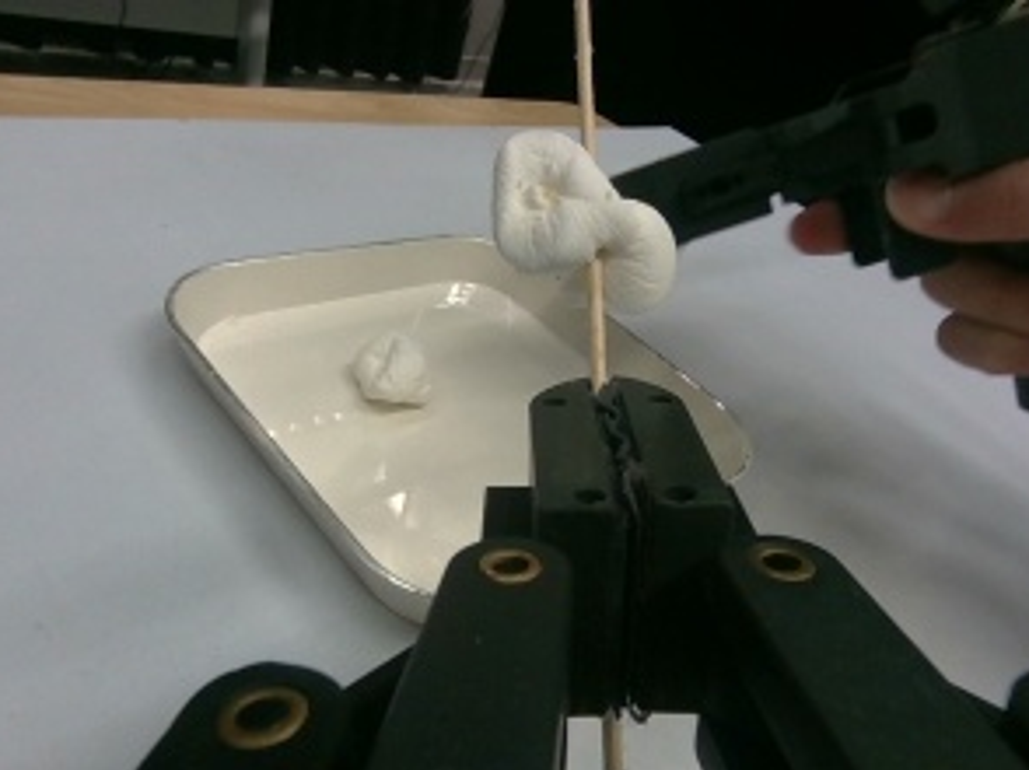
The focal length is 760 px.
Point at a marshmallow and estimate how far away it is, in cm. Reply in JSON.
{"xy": [390, 369], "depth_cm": 23.5}
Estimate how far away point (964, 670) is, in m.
0.231
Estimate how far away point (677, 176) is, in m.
0.209
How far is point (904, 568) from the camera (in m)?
0.262
